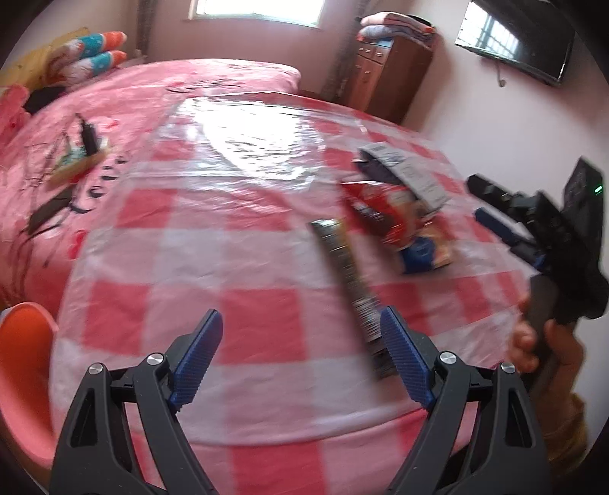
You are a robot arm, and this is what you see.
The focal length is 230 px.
The wooden cabinet at column 388, row 76 or the long dark wrapper at column 348, row 282: which one is farther away from the camera? Use a full sentence.
Answer: Between the wooden cabinet at column 388, row 76 and the long dark wrapper at column 348, row 282, the one lying at greater depth is the wooden cabinet.
Depth to the pink bed at column 126, row 99, please. Use a full sentence.
Answer: The pink bed at column 126, row 99 appears at a camera distance of 22 inches.
Tell me the distance from the camera to the blue-and-yellow packet at column 424, row 249. Use a full sentence.
Answer: In camera coordinates, the blue-and-yellow packet at column 424, row 249 has a depth of 8 inches.
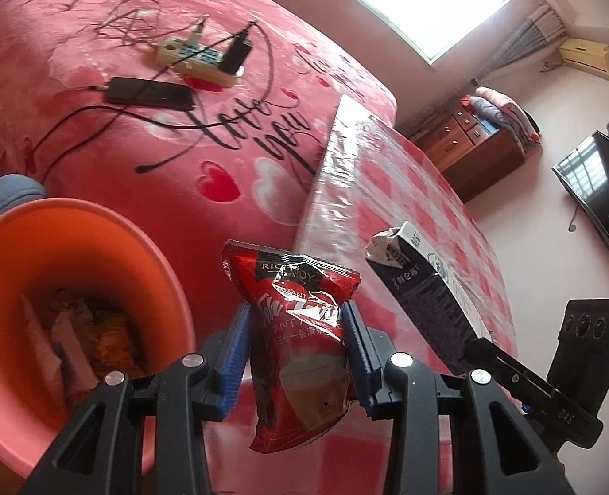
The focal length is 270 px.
The power strip at column 195, row 57 or the red snack packet at column 302, row 341: which one is farther away from the camera? Use a full sentence.
Answer: Between the power strip at column 195, row 57 and the red snack packet at column 302, row 341, the one lying at greater depth is the power strip.
Depth to the black phone at column 151, row 93, please. Use a full sentence.
Answer: The black phone at column 151, row 93 appears at a camera distance of 12 inches.
Tell me the distance from the camera to the pink blanket at column 125, row 159. Use a full sentence.
Answer: In camera coordinates, the pink blanket at column 125, row 159 has a depth of 9 inches.
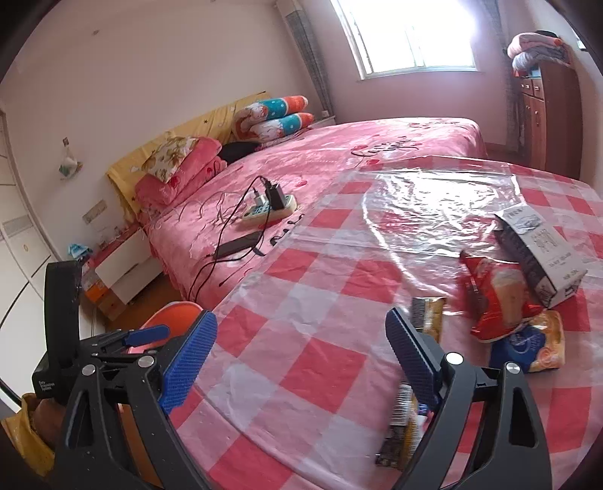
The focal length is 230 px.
The long dark wrapper at column 401, row 421 or the spot at pixel column 371, row 366: which one is farther away from the camera? Use a full sentence.
Answer: Between the long dark wrapper at column 401, row 421 and the spot at pixel column 371, row 366, the one lying at greater depth is the spot at pixel column 371, row 366.
Depth to the spot at pixel column 182, row 94, please. Use a full sentence.
Answer: The spot at pixel column 182, row 94 appears at a camera distance of 65 inches.
Tell me the distance from the camera to the spot at pixel column 368, row 384. Use a full sentence.
Answer: In camera coordinates, the spot at pixel column 368, row 384 has a depth of 6 inches.
